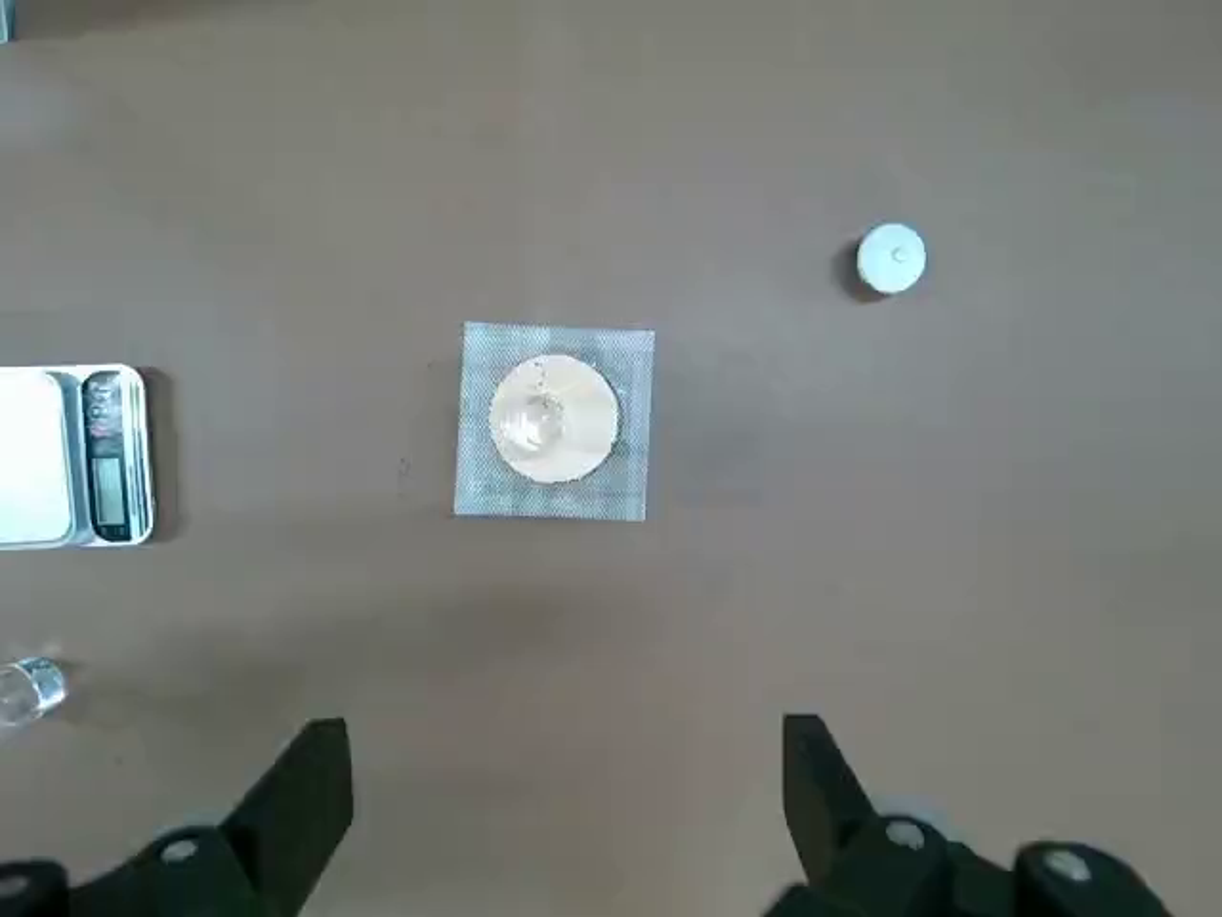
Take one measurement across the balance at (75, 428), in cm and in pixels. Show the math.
True span ≈ 14.5 cm
Endpoints: (74, 365), (79, 544)
Apparent span = √((79 − 74)² + (544 − 365)²) = 179 px
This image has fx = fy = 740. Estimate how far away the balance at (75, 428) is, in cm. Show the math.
Distance = focal length × true span ÷ apparent span = 740 × 14.5 ÷ 179 = 59.9 cm
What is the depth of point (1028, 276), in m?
0.58
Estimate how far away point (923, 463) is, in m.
0.60
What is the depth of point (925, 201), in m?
0.58
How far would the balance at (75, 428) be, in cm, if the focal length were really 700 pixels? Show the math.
Distance = focal length × true span ÷ apparent span = 700 × 14.5 ÷ 179 = 56.7 cm
